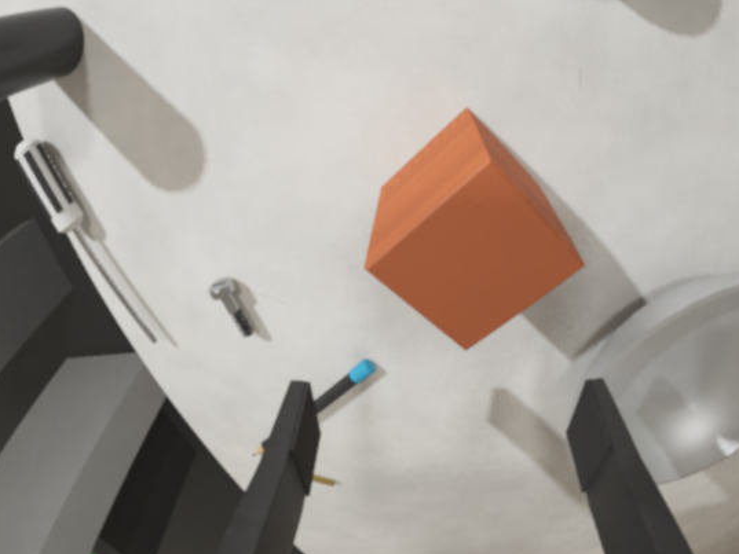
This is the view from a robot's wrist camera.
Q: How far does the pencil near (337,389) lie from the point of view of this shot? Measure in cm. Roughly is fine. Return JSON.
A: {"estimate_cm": 21}
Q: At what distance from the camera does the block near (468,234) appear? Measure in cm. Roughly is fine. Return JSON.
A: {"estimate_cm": 10}
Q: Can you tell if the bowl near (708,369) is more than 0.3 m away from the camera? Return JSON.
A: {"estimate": false}
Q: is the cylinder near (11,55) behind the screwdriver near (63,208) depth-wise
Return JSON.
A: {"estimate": false}
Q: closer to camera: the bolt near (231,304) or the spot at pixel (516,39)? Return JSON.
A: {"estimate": "spot at pixel (516,39)"}
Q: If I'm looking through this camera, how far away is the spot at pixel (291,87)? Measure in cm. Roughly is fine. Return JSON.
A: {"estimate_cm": 14}
